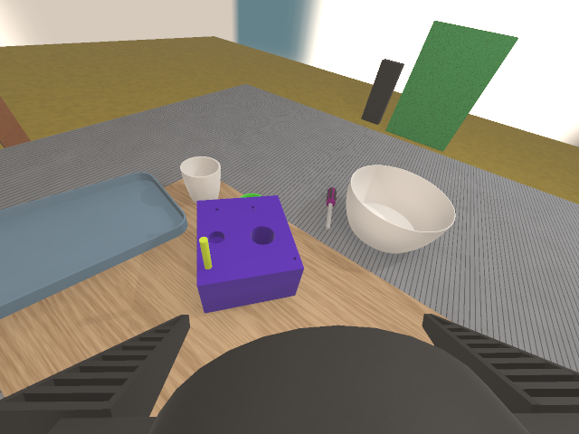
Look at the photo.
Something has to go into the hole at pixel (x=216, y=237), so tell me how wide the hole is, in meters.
0.022
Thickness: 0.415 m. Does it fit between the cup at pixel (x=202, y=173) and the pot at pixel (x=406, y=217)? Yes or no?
no
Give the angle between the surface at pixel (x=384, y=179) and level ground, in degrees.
80
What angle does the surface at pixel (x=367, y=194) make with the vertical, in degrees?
24
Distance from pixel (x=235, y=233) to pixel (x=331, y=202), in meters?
0.255
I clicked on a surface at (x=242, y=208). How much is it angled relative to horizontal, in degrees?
0
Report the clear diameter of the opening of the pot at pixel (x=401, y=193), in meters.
0.195
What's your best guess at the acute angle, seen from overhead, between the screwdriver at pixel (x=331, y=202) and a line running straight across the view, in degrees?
78
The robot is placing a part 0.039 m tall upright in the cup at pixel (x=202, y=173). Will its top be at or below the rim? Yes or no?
yes
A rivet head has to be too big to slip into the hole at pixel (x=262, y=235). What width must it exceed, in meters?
0.036
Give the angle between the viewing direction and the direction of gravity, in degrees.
46
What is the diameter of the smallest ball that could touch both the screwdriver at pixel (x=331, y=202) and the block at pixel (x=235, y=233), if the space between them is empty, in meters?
0.099
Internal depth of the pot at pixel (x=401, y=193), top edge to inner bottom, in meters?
0.089
